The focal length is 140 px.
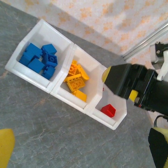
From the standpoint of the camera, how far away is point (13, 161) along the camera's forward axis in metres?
0.254

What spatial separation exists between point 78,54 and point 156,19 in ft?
1.663

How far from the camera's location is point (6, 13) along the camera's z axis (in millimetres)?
424

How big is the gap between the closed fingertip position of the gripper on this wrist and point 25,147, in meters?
0.241

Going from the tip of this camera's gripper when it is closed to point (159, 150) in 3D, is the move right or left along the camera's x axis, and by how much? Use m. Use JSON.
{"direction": "right", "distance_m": 0.046}

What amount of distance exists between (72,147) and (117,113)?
0.621ft

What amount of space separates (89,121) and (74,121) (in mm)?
60

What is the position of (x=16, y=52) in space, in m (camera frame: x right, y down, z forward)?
(-0.153, -0.071, 0.304)

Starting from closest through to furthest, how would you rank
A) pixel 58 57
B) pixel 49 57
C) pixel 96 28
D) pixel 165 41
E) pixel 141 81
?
pixel 141 81
pixel 49 57
pixel 58 57
pixel 96 28
pixel 165 41

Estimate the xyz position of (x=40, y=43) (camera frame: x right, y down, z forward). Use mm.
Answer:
(-137, -127, 432)

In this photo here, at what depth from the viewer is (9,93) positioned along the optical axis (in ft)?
1.024

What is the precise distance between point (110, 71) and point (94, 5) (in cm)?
42.6

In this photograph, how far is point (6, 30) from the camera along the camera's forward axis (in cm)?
39.0

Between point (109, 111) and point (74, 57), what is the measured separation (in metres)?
0.212

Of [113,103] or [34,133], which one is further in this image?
[113,103]

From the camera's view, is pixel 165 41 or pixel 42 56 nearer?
pixel 42 56

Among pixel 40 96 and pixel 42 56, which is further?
pixel 42 56

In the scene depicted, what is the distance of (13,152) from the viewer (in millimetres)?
261

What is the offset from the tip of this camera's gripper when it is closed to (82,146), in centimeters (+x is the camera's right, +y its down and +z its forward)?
(-0.2, 13.4, 27.4)

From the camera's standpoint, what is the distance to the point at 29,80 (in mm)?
326

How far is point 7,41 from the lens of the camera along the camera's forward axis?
376 millimetres

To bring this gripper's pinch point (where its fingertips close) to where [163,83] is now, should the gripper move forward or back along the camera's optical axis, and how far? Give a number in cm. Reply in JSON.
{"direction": "forward", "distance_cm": 14.1}

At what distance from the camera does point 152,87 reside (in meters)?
0.237

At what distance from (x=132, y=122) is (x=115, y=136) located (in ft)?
0.489

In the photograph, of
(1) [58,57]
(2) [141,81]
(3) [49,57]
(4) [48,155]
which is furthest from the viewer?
(1) [58,57]

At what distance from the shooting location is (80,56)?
46.2cm

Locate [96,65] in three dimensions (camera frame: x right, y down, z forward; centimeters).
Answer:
(4.4, -6.5, 47.9)
